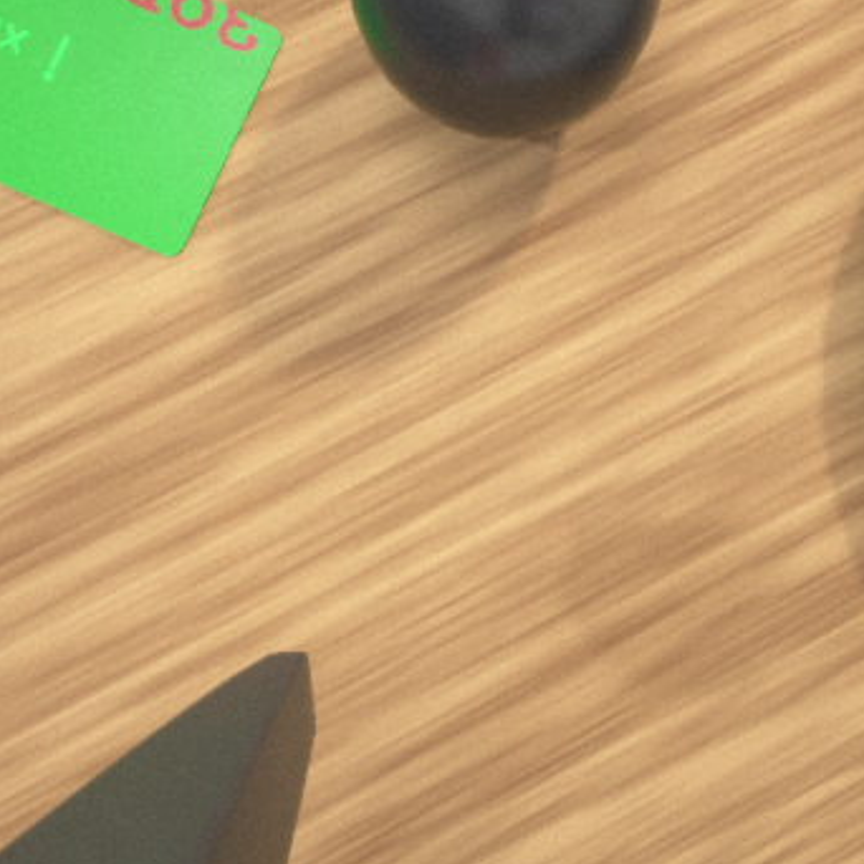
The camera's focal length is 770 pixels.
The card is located 169 millimetres from the end effector's fingertips.
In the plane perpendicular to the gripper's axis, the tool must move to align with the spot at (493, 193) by 21 millimetres left and 59 millimetres up.
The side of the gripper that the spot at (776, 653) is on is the right.
